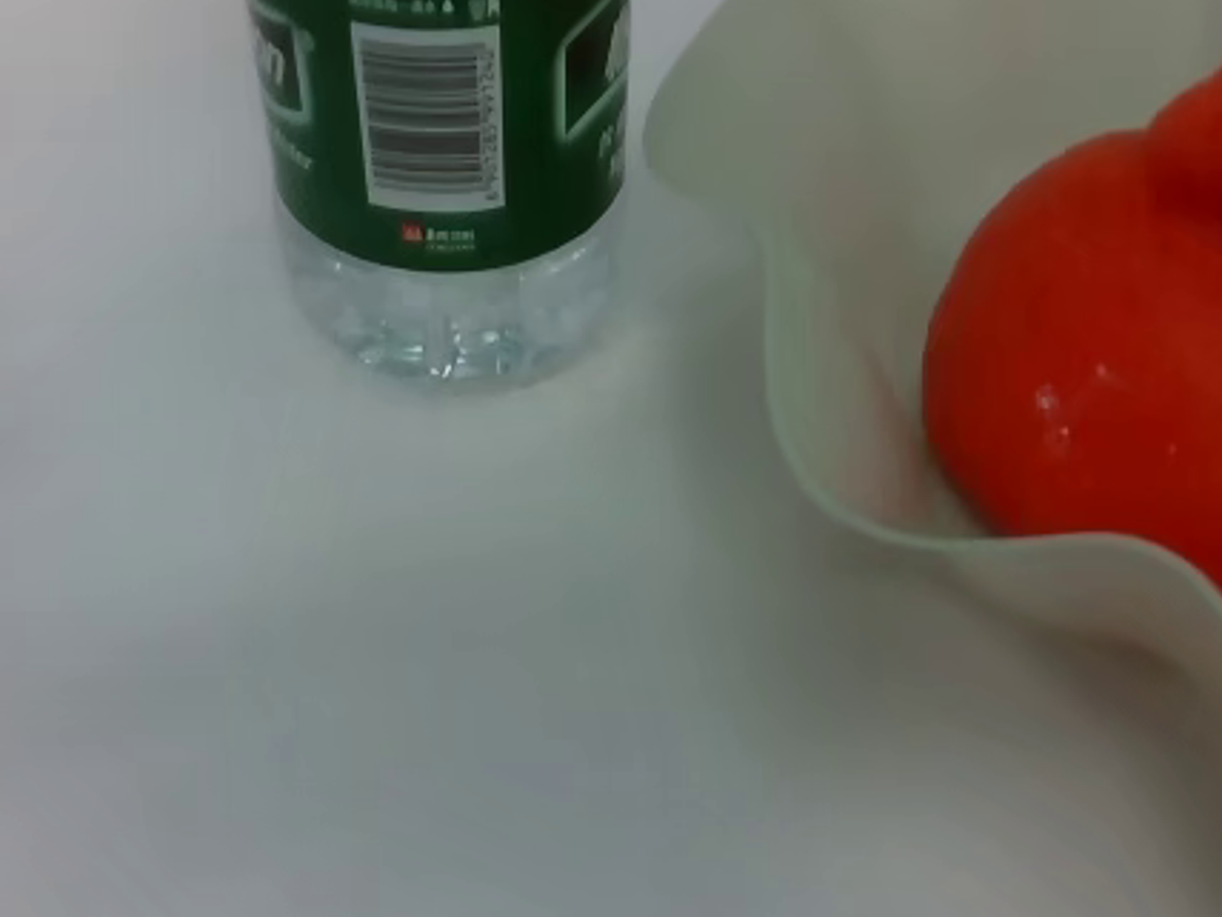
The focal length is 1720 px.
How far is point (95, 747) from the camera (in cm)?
24.9
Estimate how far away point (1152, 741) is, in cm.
25.2
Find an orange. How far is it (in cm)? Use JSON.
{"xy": [1206, 375], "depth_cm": 23.8}
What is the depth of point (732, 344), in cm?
30.8
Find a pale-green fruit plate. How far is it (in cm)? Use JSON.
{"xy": [835, 461], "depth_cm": 22.8}
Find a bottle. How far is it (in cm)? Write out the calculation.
Location: (435, 64)
Edge pixels: (266, 115), (623, 115)
Size in the image = 623 - 266 = 357 px
Actual size ≈ 5.5 cm
Depth = focal length · actual size / size in the image = 1720 · 5.5 / 357 = 26.5 cm
